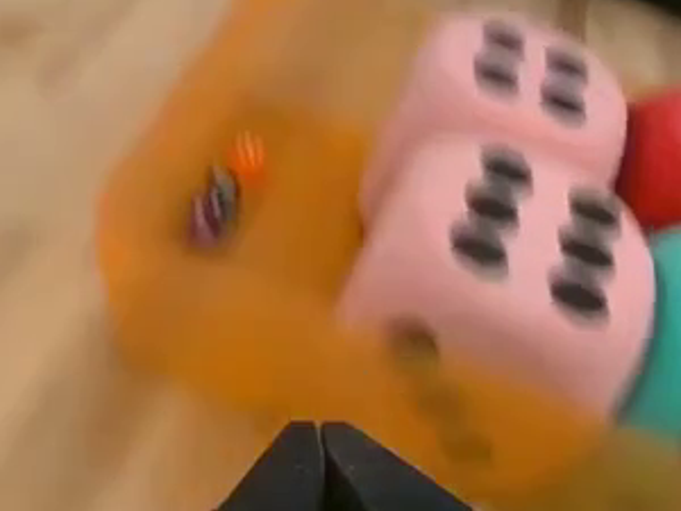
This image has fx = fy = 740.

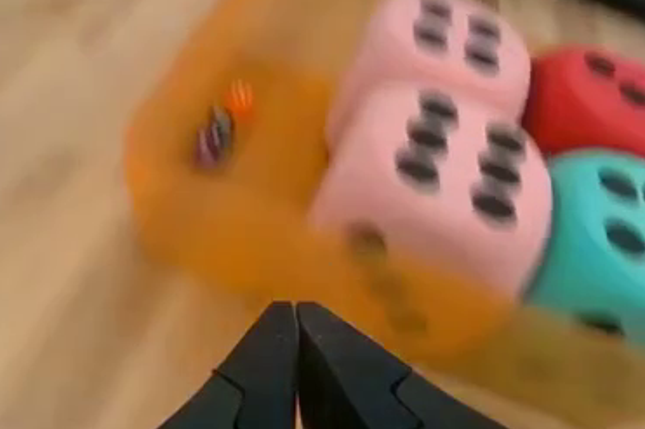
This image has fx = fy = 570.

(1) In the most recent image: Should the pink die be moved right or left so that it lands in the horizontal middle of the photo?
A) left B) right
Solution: A) left
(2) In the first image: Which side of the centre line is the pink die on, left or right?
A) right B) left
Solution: A) right
